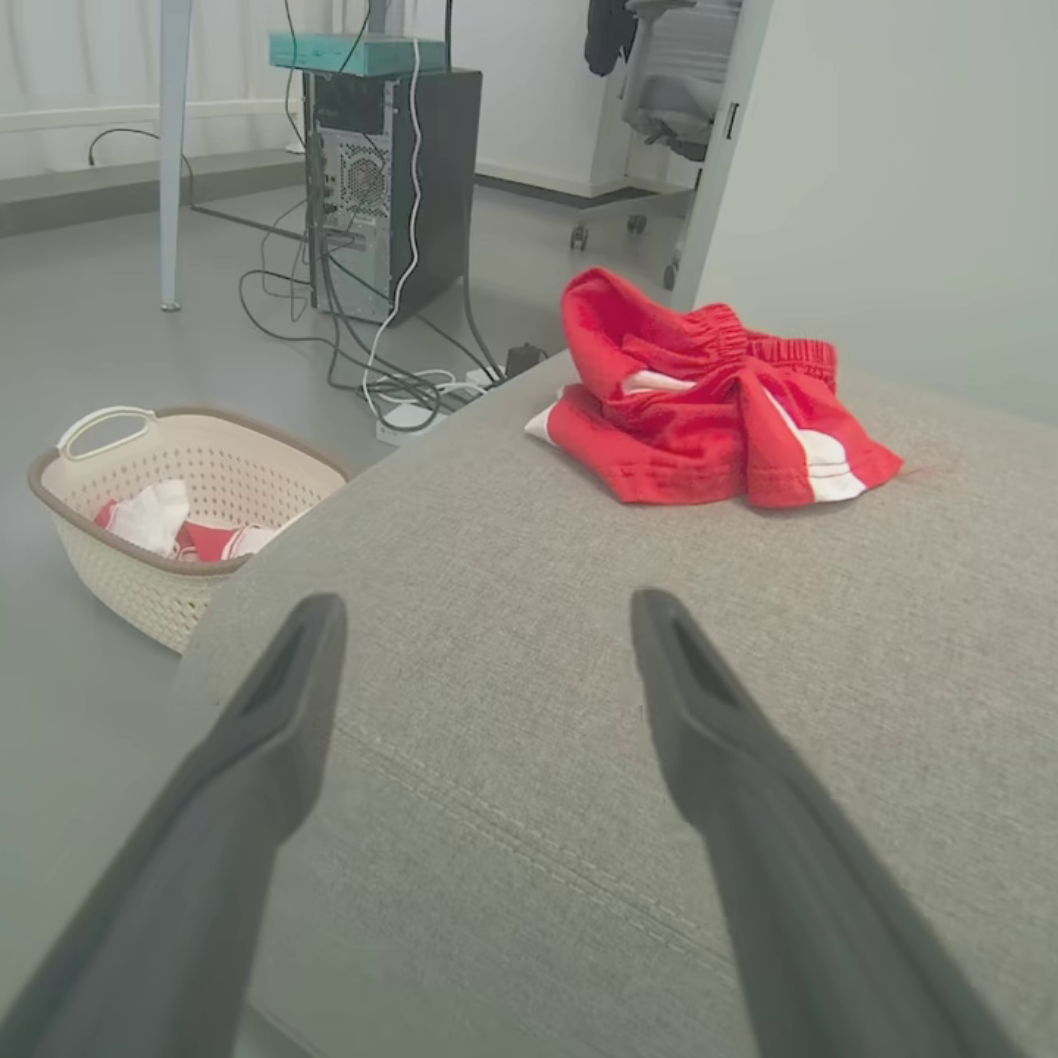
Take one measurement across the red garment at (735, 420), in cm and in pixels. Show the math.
Real span ~ 17.2 cm
Edge pixels: (581, 376), (899, 468)
Apparent span = sqrt((899 - 581)**2 + (468 - 376)**2) = 331 px
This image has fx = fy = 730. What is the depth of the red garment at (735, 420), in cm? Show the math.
Depth = focal length * real span / apparent span = 730 * 17.2 / 331 = 37.9 cm
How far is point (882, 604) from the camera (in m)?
0.30
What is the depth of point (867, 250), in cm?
73.6
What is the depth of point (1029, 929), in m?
0.20
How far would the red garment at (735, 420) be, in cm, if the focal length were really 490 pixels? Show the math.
Depth = focal length * real span / apparent span = 490 * 17.2 / 331 = 25.5 cm
